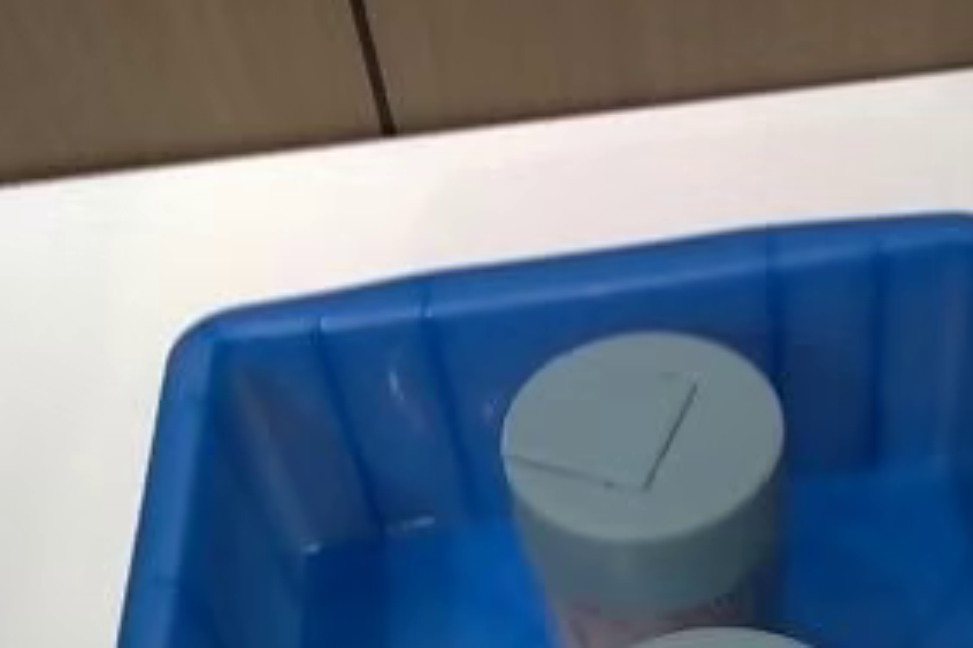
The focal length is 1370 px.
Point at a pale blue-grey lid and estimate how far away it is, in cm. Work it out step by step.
Position in the image: (643, 442)
Opposite edges: (505, 472), (778, 472)
Span in the image = 778 - 505 = 273 px
Physical span ~ 4.4 cm
Distance from the camera = focal length * physical span / span in the image = 1370 * 4.4 / 273 = 22.1 cm
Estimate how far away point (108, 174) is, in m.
0.442
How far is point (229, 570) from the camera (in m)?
0.253
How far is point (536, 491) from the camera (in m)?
0.219
